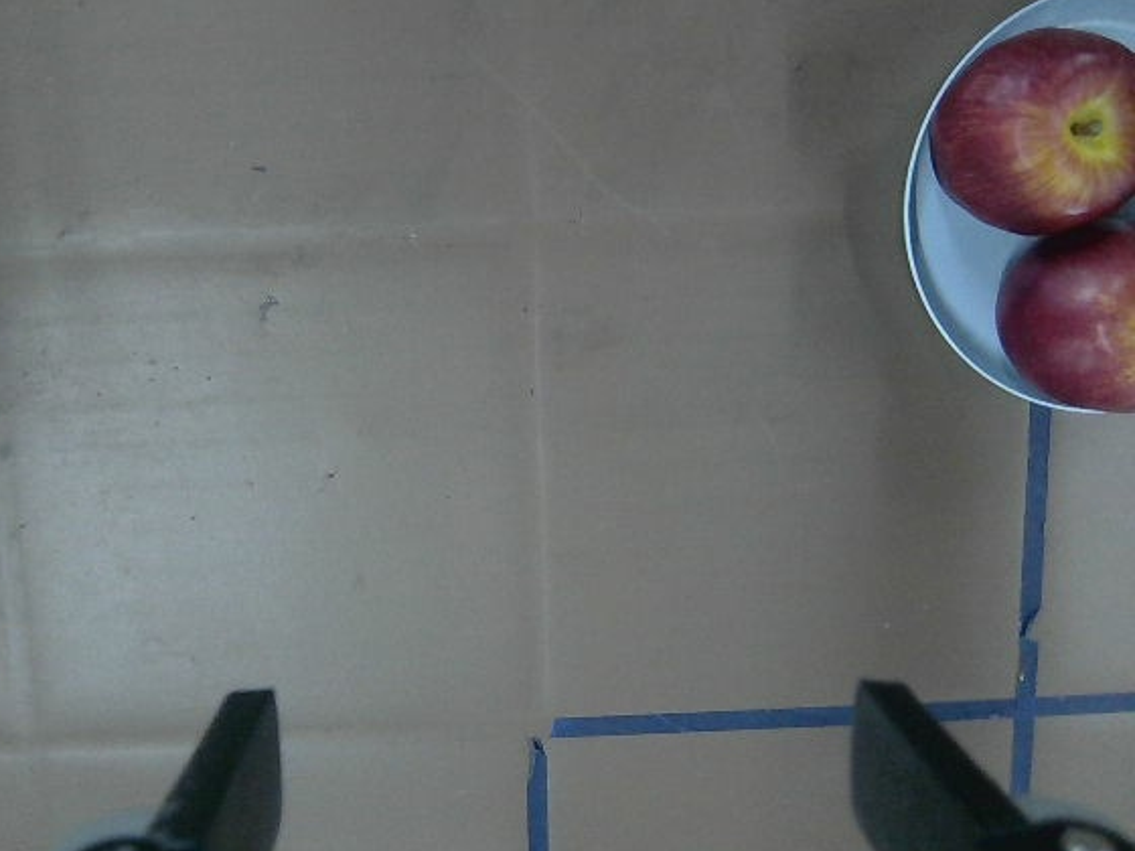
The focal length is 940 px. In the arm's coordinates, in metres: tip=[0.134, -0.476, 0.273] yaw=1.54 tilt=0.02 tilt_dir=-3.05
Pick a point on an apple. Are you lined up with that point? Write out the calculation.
Apple: at (1034, 126)
Going straight down, the gripper lands at: (520, 450)
Gap right in the picture ~ 0.190 m
Gap up in the picture ~ 0.130 m
Picture right, in the arm's axes = (cos(yaw), sin(yaw)) = (cos(1.54), sin(1.54)) = (0.031, 1.000)
Picture up, in the arm's axes = (-sin(yaw), cos(yaw)) = (-1.000, 0.031)
Move = gap right * picture right + gap up * picture up = 0.190 * (0.031, 1.000) + 0.130 * (-1.000, 0.031) = (-0.124, 0.194) m
New position = tip + move = (0.134, -0.476) + (-0.124, 0.194) = (0.010, -0.282) m
Distance to move = sqrt((-0.124)**2 + 0.194**2) = 0.230 m
Lined up (within 0.02 m)? 0.230 >= 0.02, so no
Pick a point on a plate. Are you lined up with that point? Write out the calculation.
Plate: at (961, 256)
Going straight down, the gripper lands at: (520, 450)
Gap right in the picture ~ 0.194 m
Gap up in the picture ~ 0.085 m
Picture right, in the arm's axes = (cos(yaw), sin(yaw)) = (cos(1.54), sin(1.54)) = (0.031, 1.000)
Picture up, in the arm's axes = (-sin(yaw), cos(yaw)) = (-1.000, 0.031)
Move = gap right * picture right + gap up * picture up = 0.194 * (0.031, 1.000) + 0.085 * (-1.000, 0.031) = (-0.079, 0.197) m
New position = tip + move = (0.134, -0.476) + (-0.079, 0.197) = (0.055, -0.279) m
Distance to move = sqrt((-0.079)**2 + 0.197**2) = 0.212 m
Lined up (within 0.02 m)? 0.212 >= 0.02, so no
